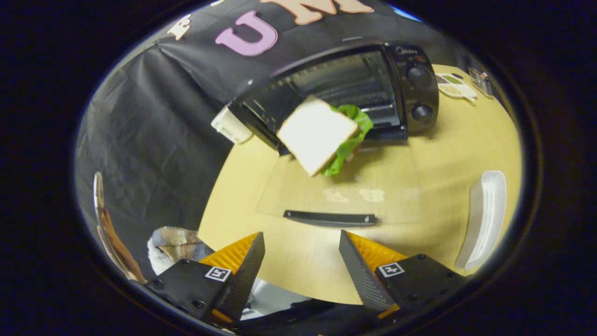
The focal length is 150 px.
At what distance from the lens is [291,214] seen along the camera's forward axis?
27.0 cm

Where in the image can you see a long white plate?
(484, 219)

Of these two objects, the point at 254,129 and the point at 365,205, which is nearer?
the point at 365,205

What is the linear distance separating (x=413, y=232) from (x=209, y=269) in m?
0.244

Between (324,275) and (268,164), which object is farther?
(268,164)

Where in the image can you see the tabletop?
[466, 140]

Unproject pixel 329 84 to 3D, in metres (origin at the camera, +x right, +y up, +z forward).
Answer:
(0.081, 0.296, 0.366)

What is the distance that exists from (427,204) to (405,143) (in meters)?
0.132

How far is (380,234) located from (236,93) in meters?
0.968

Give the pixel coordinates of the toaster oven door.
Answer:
[345, 186]

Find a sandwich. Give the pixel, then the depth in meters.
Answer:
(322, 135), 0.215 meters

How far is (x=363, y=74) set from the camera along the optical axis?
1.008ft

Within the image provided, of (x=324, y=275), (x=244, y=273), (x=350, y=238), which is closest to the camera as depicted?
(x=244, y=273)

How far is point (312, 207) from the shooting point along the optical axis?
0.277m

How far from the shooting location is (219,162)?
2.573 ft

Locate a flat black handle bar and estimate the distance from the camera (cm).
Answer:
(329, 217), 23.3 cm

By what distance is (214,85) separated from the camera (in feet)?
2.099

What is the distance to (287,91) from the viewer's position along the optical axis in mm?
355

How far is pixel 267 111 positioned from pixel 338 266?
1.173 ft

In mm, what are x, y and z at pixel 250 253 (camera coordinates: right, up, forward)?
(-40, -71, 99)

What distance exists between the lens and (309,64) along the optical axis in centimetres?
15.4

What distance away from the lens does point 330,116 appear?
0.209m

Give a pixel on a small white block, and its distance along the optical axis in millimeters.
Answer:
(231, 124), 490 millimeters
